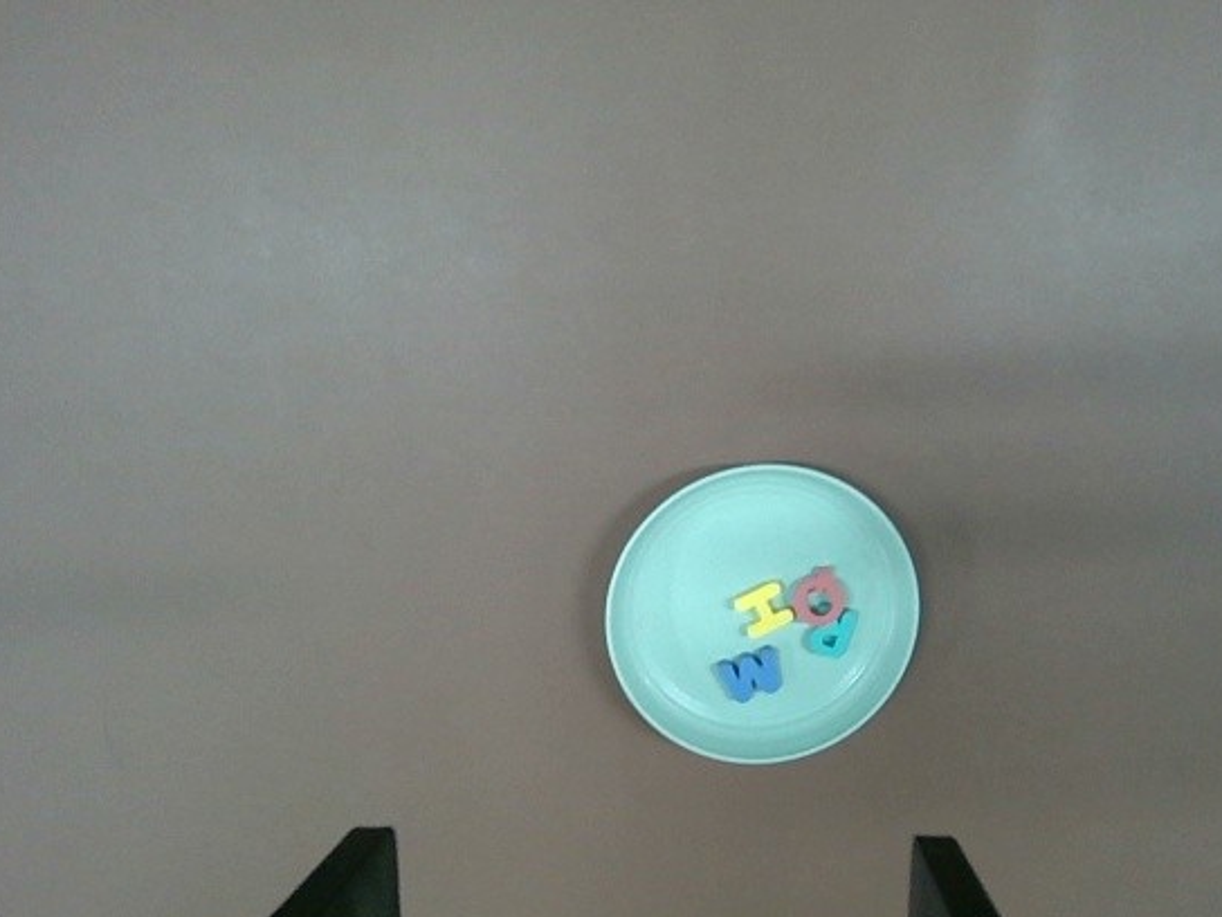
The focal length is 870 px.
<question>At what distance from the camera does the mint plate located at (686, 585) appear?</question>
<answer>56.5 centimeters</answer>
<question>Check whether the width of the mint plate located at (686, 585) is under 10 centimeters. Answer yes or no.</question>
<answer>no</answer>
